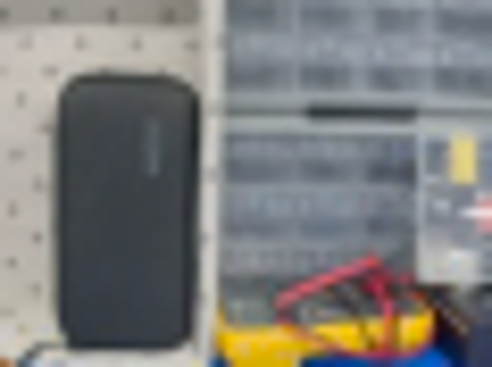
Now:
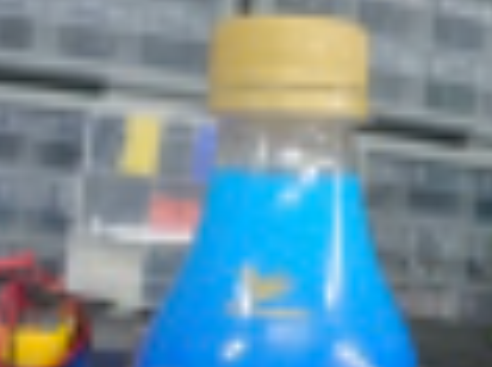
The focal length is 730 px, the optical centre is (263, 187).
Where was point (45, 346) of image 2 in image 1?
[421, 326]
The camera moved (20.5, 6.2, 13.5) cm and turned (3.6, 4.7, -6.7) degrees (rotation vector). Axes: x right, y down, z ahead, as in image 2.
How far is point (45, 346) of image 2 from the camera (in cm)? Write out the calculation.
In image 1: (421, 326)
Lens distortion: too large to triangulate
Depth ≈ 45.2 cm
